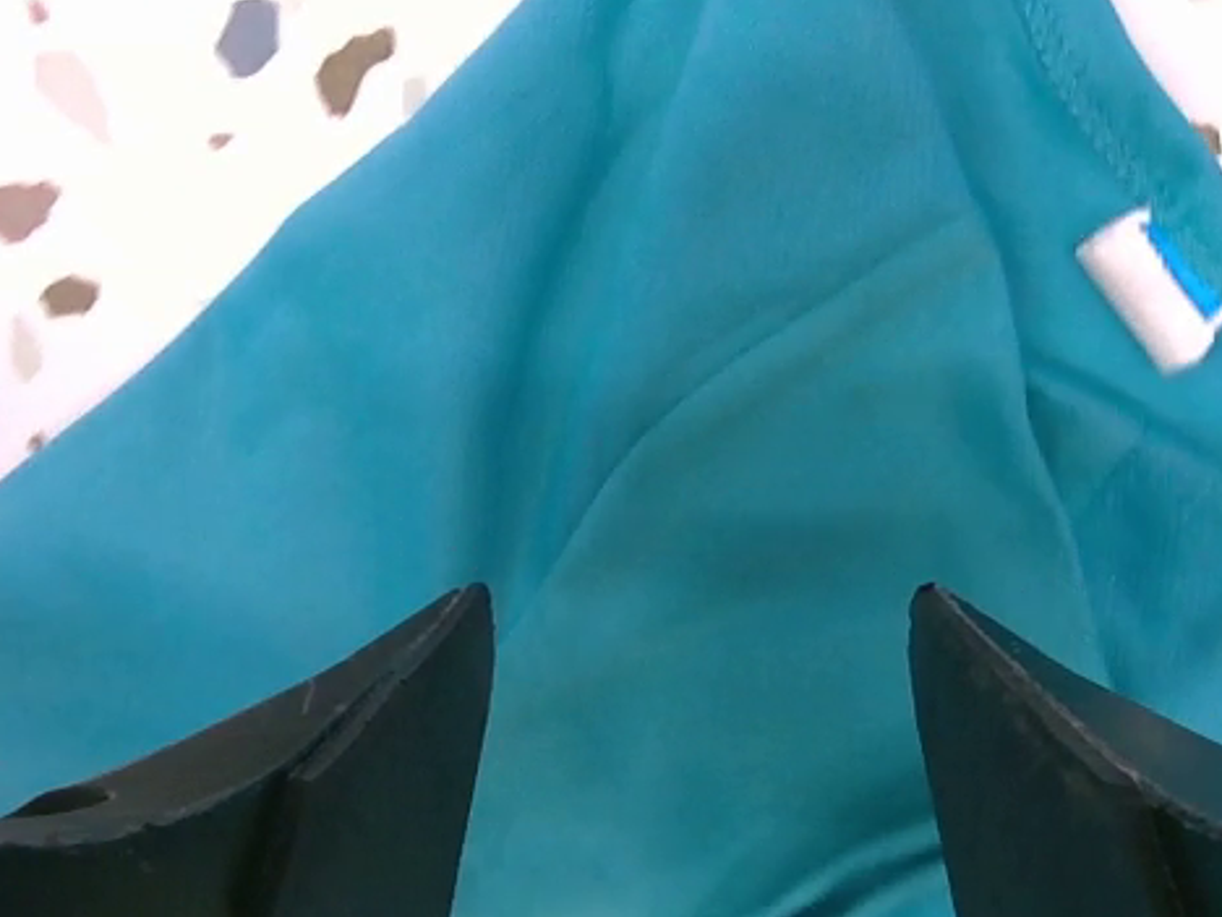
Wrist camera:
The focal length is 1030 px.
Give an estimate of the overall length of the small white neck label at (1137, 265). Roughly is fine.

Roughly 3 cm

I'd like the distance from the camera to the teal cloth at (701, 338). Roughly is fine.

Roughly 18 cm

Tell me if the small white neck label at (1137, 265) is wider than 3 cm.

No

Now find how far the teal cloth at (701, 338) is from the small white neck label at (1137, 265). Roughly is fine.

Roughly 7 cm

